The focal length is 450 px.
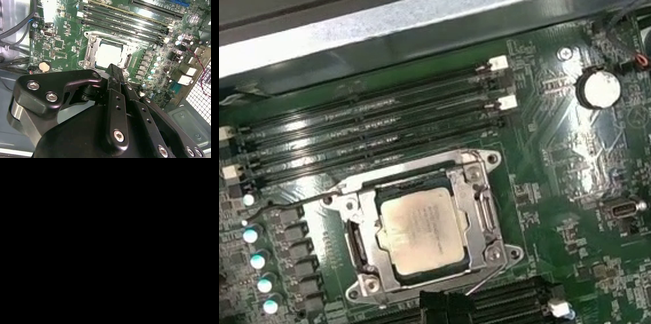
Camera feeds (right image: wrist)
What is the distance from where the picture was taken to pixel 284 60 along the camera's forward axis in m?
0.10

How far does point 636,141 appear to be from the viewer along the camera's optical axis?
26.0cm

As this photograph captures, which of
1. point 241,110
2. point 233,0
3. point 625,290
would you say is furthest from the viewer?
point 625,290

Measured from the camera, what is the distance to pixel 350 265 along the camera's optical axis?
0.26 meters

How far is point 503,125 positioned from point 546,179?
40 mm

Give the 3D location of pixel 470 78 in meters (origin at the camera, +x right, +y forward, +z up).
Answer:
(0.020, 0.249, 0.046)

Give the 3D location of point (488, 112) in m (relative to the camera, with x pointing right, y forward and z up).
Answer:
(0.030, 0.252, 0.027)

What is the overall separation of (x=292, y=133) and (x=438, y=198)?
89 millimetres

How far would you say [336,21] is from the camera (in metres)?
0.10

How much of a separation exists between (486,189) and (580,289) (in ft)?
0.27

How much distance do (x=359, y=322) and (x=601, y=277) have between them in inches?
5.60

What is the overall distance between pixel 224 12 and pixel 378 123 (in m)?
0.15

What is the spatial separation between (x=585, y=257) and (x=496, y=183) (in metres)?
0.07

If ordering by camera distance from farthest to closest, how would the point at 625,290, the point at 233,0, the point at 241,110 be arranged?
the point at 625,290 > the point at 241,110 > the point at 233,0

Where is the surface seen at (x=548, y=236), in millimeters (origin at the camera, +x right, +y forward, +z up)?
(65, 265, -42)

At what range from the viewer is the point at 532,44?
0.823 feet

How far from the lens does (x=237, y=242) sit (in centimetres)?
25.7

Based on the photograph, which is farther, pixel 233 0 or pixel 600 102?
pixel 600 102

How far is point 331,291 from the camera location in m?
0.26

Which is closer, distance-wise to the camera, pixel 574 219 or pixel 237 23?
pixel 237 23

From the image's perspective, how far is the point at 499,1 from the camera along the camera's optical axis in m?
0.10

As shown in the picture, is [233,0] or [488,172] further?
[488,172]

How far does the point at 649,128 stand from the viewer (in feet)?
0.85
